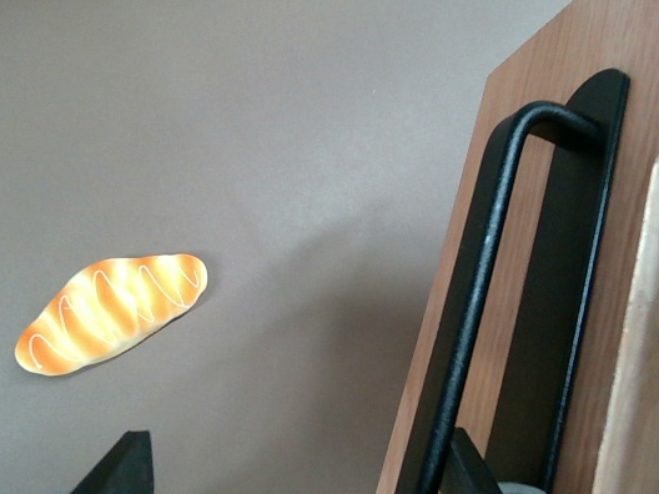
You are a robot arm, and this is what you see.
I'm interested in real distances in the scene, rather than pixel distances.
Question: How far is it from the spot at pixel (50,80) over to the spot at pixel (366,270)?
Answer: About 28.0 cm

Question: distance camera the spot at pixel (50,80)
Answer: About 36.2 cm

Question: Using depth, how far is the spot at pixel (431,263) from the spot at pixel (452,111)?
Answer: About 13.9 cm

Question: i need the depth for the spot at pixel (548,115)
Answer: About 15.2 cm

Question: Estimate the camera's range to the spot at pixel (366,270).
Answer: About 39.3 cm

Question: Depth ordering question: the spot at pixel (452,111) in front of the spot at pixel (577,162) relative to the camera?
Answer: No

